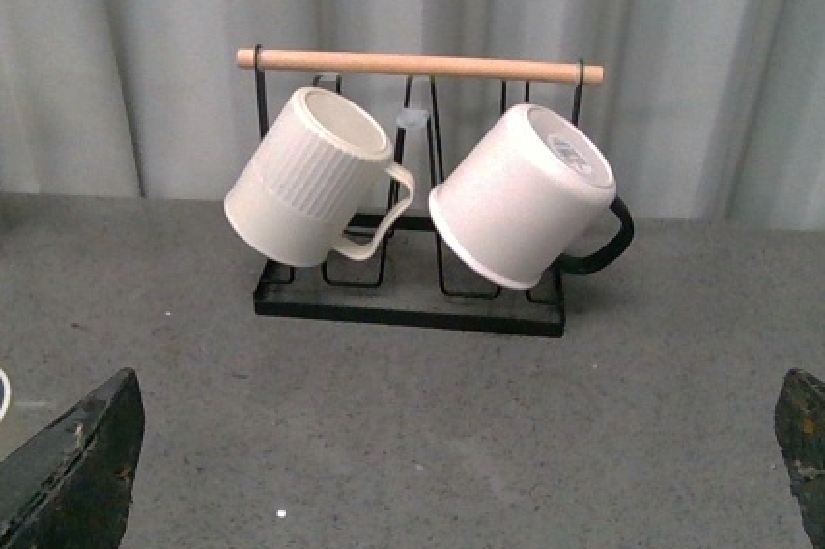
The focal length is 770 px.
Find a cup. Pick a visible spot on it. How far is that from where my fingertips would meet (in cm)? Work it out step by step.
Where the fingertips would meet: pixel (442, 389), depth ≈ 10.0 cm
Cup: pixel (313, 169), depth ≈ 47.7 cm
Forward = object depth − fingertip depth = 47.7 − 10.0 = 37.7 cm
Right of the fingertips ≈ -5.0 cm
Down from the fingertips ≈ -5.2 cm
Total distance = √(forward² + right² + down²) = √(37.7² + (-5.0)² + (-5.2)²) = 38.4 cm
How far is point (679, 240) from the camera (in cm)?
65.9
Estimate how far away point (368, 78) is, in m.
0.569
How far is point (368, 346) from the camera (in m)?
0.533
